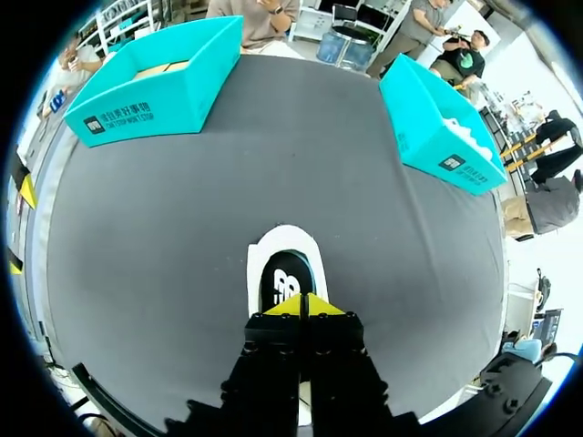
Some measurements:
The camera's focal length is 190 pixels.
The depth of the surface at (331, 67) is 40.2 cm.
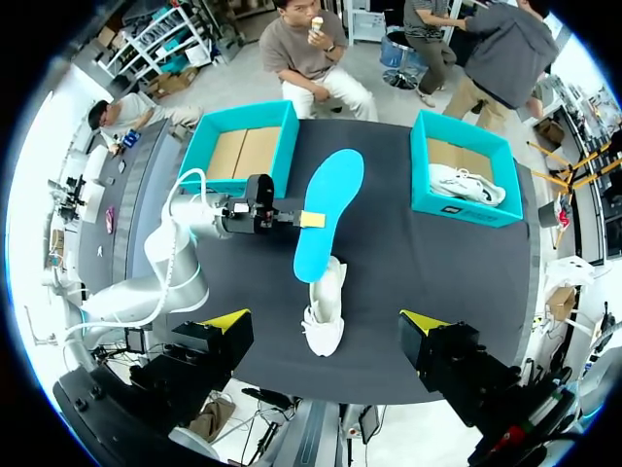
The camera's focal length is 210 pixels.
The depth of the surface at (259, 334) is 58.0 cm.
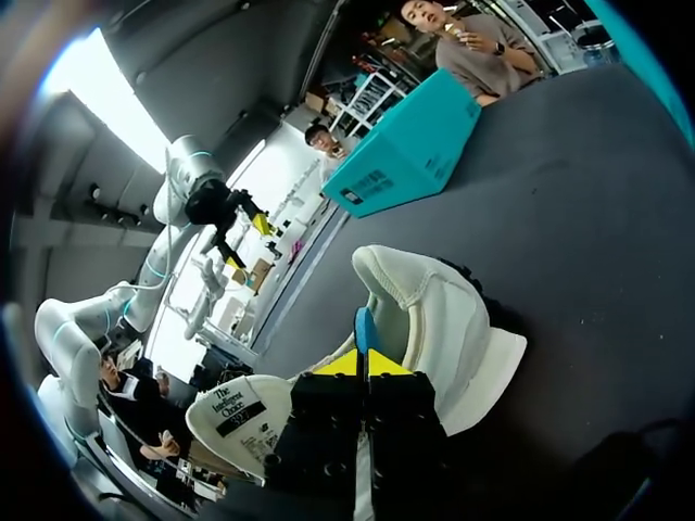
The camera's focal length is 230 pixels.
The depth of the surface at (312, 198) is 249.9 cm.
